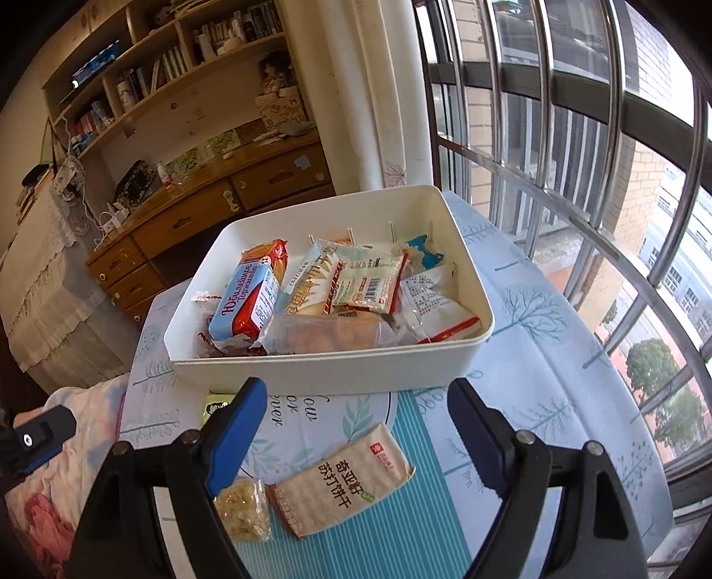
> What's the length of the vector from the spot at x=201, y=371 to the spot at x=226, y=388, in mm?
approximately 42 mm
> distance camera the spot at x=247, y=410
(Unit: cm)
approximately 9.4 cm
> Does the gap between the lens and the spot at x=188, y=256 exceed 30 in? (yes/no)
yes
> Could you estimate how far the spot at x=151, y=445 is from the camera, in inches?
approximately 9.9 in
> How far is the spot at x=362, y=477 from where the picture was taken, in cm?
approximately 19.3 cm
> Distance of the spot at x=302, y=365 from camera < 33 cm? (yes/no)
yes
